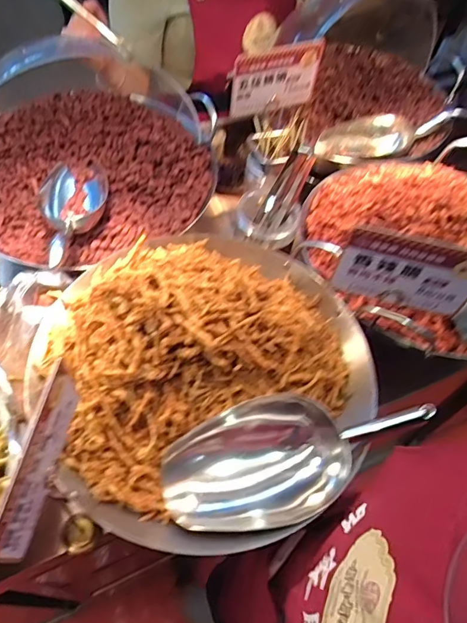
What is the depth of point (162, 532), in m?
0.47
